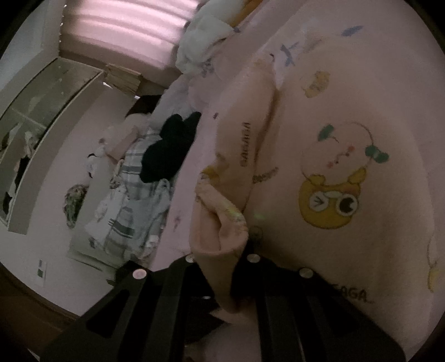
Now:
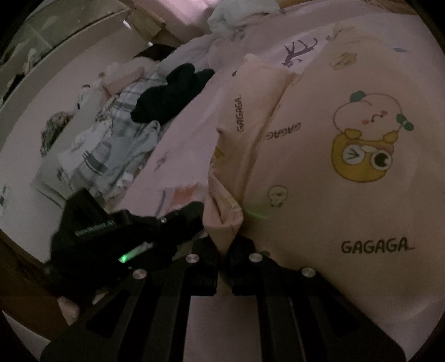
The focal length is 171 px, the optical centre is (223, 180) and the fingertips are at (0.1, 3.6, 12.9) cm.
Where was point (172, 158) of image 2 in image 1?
[185, 216]
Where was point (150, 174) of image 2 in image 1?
[170, 234]
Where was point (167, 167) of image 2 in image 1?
[183, 226]
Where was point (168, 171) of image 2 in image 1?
[184, 230]
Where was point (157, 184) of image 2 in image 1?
[178, 243]
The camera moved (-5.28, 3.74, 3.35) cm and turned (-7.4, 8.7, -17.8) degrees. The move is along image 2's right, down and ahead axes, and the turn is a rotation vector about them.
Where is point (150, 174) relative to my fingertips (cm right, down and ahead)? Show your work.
Same point in image 1: (170, 234)
Lens distortion: small
Corrected for the turn = (170, 234) rotated by (7.4, -8.7, 17.8) degrees = (131, 190)
Disparity in x = 131 − 150 = -19 px
Pixels from centre = 131 − 223 = -92 px
Depth = (focal length × move right − pixels from centre × move ahead) ÷ disparity = (171 × (-5.28) − (-92) × 3.35) ÷ (-19) = (-902.88 − (-308.2)) ÷ (-19) = -594.68 ÷ (-19) = 31.3 cm
Right of the camera ≈ -14.5 cm
Down from the camera ≈ -1.1 cm
Offset = (right, down, depth) − fingertips = (-14.5, -1.1, 31.3) − (0.1, 3.6, 12.9) = (-14.6, -4.7, 18.4) cm
If I closed now, would that point be between the fingertips? no
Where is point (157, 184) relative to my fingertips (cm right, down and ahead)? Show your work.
Same point in image 1: (178, 243)
Lens distortion: too large to triangulate
Estimated depth ≈ 26.3 cm
Right of the camera ≈ -10.8 cm
Down from the camera ≈ 0.7 cm
Offset = (right, down, depth) − fingertips = (-10.8, 0.7, 26.3) − (0.1, 3.6, 12.9) = (-10.9, -2.9, 13.4) cm
If I closed now, would that point be between the fingertips? no
